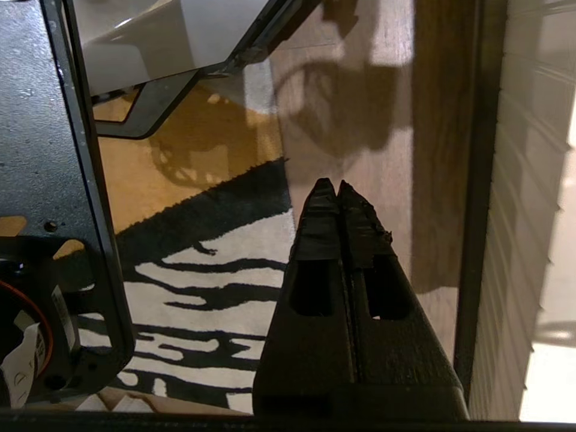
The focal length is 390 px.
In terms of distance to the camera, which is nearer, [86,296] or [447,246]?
[86,296]

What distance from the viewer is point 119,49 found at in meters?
0.342

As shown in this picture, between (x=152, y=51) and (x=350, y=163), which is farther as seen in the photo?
(x=350, y=163)

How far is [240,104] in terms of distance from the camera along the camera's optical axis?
58.9 cm

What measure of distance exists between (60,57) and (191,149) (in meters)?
0.475

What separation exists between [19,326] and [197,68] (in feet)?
0.790

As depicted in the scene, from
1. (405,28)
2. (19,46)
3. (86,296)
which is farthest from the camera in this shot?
(405,28)

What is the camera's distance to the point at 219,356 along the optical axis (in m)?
0.837

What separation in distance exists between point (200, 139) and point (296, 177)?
169 mm

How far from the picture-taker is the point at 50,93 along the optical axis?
0.602 ft

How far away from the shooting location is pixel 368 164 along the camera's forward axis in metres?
0.570

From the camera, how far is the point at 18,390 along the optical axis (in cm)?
19.4

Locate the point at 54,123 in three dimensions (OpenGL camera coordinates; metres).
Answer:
(-0.112, 0.044, -0.190)

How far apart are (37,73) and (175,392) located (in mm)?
922

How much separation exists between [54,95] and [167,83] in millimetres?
191

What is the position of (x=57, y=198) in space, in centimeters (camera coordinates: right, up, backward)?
(-11.9, 0.9, -20.5)

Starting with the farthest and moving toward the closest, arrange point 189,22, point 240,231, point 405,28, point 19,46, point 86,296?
point 240,231, point 405,28, point 189,22, point 86,296, point 19,46

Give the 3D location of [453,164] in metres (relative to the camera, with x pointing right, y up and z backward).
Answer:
(0.230, 0.072, -0.532)

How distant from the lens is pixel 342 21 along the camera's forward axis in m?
0.499

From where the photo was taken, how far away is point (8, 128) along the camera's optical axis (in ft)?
0.621

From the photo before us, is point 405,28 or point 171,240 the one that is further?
point 171,240

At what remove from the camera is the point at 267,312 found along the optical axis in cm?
75.0

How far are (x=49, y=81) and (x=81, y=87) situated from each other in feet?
0.050
